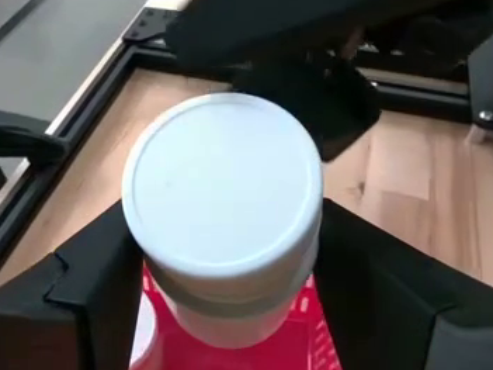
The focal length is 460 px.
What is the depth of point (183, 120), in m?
0.085
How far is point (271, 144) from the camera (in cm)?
8.1
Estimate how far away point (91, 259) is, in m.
0.072
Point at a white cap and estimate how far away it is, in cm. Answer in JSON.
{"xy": [224, 168], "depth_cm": 7.9}
